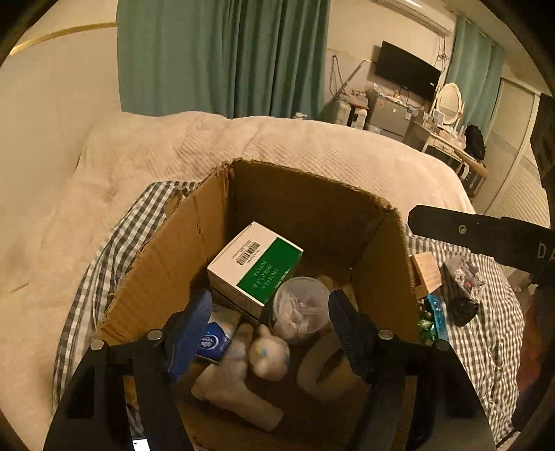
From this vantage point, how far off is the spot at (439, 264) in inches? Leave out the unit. 13.6
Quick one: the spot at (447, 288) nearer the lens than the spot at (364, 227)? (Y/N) N
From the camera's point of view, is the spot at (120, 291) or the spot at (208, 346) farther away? spot at (208, 346)
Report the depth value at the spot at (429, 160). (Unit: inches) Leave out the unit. 21.7
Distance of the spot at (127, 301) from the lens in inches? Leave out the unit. 5.1
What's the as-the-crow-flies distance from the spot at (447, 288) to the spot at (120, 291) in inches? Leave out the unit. 20.2
